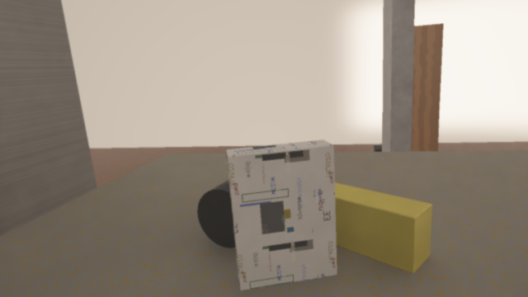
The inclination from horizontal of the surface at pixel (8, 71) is 90°.
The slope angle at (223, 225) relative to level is 90°.
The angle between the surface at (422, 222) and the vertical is 0°.
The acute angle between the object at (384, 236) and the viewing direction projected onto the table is 43°.
